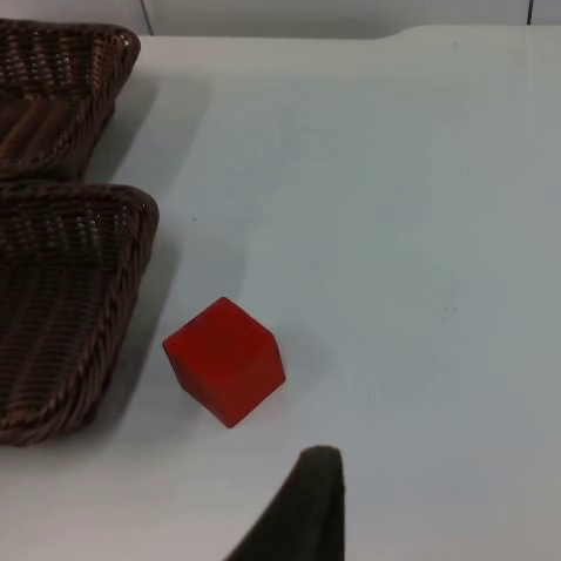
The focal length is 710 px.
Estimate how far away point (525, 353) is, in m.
0.466
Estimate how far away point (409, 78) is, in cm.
67.4
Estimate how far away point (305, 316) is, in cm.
49.3
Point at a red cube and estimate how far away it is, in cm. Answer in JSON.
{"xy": [225, 360], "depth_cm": 41.1}
